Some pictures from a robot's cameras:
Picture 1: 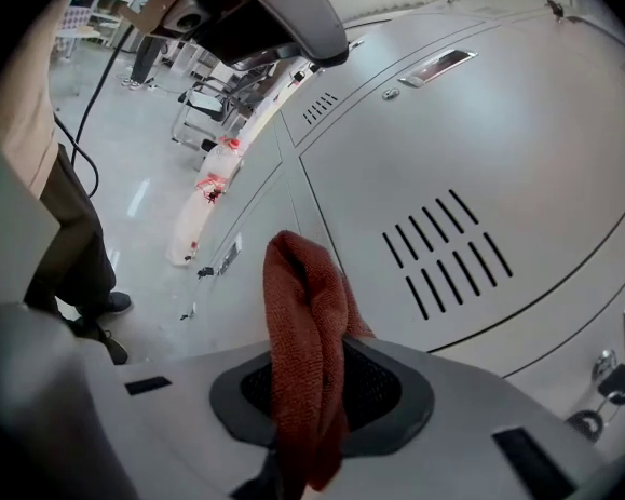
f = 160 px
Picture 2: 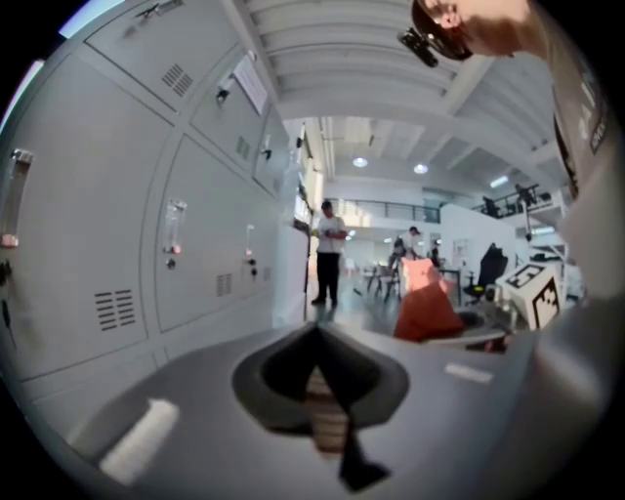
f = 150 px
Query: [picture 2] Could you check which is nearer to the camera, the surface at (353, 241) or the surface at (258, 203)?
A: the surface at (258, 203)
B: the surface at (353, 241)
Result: A
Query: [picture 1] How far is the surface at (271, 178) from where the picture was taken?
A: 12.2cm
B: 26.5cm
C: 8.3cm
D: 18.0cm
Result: B
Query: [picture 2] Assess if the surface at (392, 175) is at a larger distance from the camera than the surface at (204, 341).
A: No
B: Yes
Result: B
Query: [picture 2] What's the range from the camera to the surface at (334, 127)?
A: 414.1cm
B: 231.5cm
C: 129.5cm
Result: A
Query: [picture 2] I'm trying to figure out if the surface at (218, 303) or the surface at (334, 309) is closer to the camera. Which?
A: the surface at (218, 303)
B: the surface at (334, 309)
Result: A
